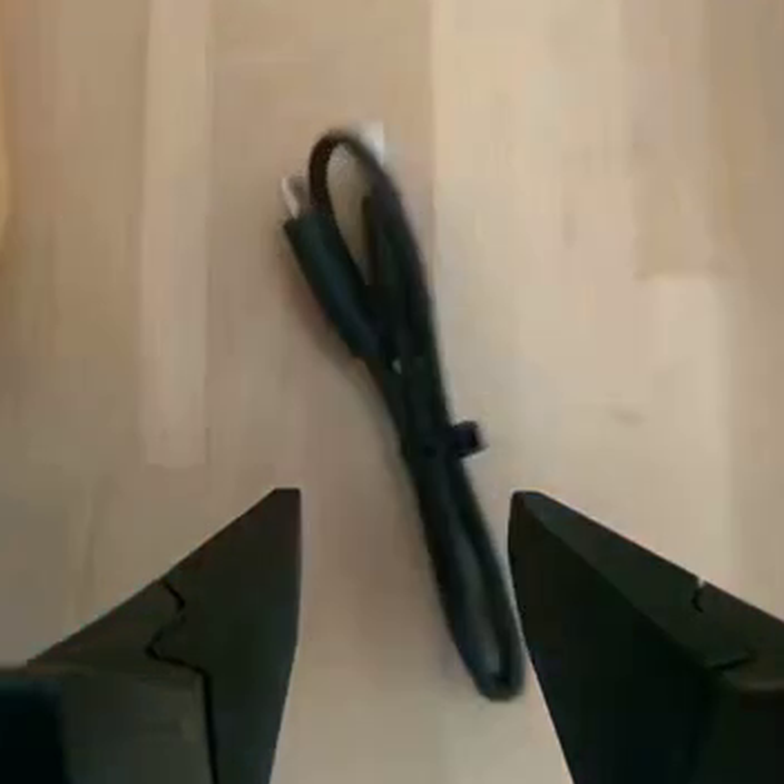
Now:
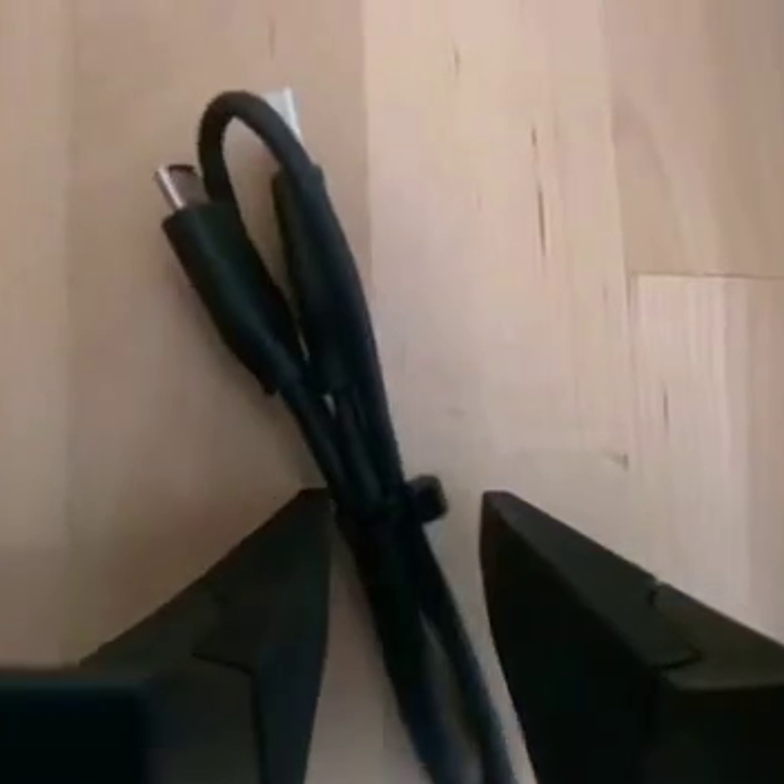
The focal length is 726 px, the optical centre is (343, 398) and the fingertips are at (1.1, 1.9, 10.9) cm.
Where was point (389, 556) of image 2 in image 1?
[439, 482]
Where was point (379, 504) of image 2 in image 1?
[433, 438]
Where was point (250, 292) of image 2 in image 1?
[344, 282]
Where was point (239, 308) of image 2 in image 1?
[336, 294]
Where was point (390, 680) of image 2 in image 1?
[437, 585]
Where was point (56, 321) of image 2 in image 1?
[202, 305]
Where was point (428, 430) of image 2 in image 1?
[475, 396]
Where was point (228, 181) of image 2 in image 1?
[328, 196]
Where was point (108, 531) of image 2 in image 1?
[233, 460]
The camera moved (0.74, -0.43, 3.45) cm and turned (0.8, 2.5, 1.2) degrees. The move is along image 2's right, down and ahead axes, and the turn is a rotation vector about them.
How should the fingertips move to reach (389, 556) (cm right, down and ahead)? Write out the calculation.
Match in image 1: (439, 482)
Lens distortion: small
With the camera's turn undone = (439, 482) rotated by (-0.8, -2.5, -1.2) degrees = (409, 490)
Disparity in y = 490 - 556 = -66 px
Pixels from centre = 490 - 398 = 92 px
Depth = (focal length * move down - pixels from centre * move ahead) / disparity = (726 * (-0.43) - 92 * 3.45) / (-66) = (-312.18 - 317.4) / (-66) = -629.58 / (-66) = 9.5 cm
Right of the camera = (x - centre x) * depth / focal length = (389 - 343) * 9.5 / 726 = 0.6 cm
Down from the camera = (y - centre y) * depth / focal length = (556 - 398) * 9.5 / 726 = 2.1 cm
Offset = (right, down, depth) - fingertips = (0.6, 2.1, 9.5) - (1.1, 1.9, 10.9) = (-0.5, 0.2, -1.4) cm
Between the fingers? yes
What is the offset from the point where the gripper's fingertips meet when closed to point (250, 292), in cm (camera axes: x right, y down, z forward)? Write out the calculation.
Match in image 1: (344, 282)
Lens distortion: small
With the camera's turn undone = (344, 282) rotated by (-0.8, -2.5, -1.2) degrees = (310, 293)
Disparity in x = 310 - 250 = 60 px
Pixels from centre = 310 - 343 = -33 px
Depth = (focal length * move right - pixels from centre * move ahead) / disparity = (726 * 0.74 - (-33) * 3.45) / 60 = (537.24 - (-113.85)) / 60 = 651.09 / 60 = 10.9 cm
Right of the camera = (x - centre x) * depth / focal length = (250 - 343) * 10.9 / 726 = -1.4 cm
Down from the camera = (y - centre y) * depth / focal length = (292 - 398) * 10.9 / 726 = -1.6 cm
Offset = (right, down, depth) - fingertips = (-1.4, -1.6, 10.9) - (1.1, 1.9, 10.9) = (-2.5, -3.5, 0.0) cm
Between the fingers? no
